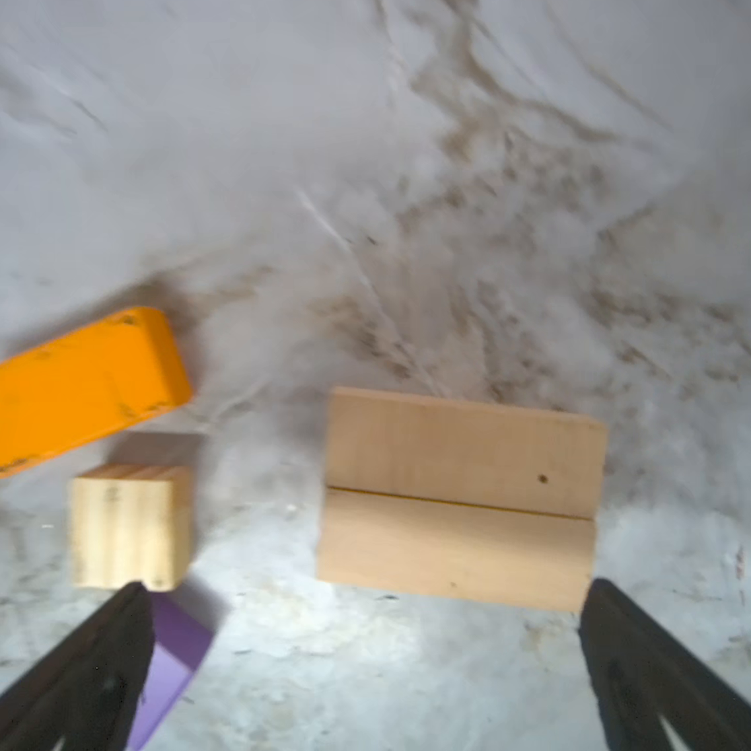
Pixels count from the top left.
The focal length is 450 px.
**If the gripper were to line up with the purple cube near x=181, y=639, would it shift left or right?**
left

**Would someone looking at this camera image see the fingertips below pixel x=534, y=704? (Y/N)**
N

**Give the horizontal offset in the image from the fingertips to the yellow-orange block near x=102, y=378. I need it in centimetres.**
left 7.2

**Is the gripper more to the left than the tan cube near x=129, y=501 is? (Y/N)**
N

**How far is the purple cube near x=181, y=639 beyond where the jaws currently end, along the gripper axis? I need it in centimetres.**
2.1

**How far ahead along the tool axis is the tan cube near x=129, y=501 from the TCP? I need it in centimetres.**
3.3

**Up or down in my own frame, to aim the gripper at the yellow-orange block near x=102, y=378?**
up

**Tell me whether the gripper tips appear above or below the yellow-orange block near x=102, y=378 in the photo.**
below

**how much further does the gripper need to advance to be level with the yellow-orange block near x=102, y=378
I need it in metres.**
0.047

